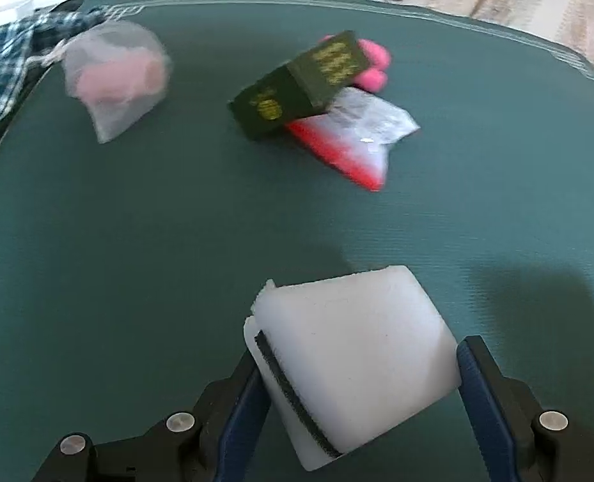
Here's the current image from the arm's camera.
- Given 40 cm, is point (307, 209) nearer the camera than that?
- Yes.
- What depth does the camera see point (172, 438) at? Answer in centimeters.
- 7.2 cm.
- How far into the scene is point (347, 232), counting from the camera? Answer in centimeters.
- 21.2 cm.
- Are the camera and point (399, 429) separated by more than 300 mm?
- No.
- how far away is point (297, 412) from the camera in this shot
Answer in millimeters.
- 92 mm.
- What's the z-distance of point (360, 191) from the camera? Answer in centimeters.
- 23.2 cm.
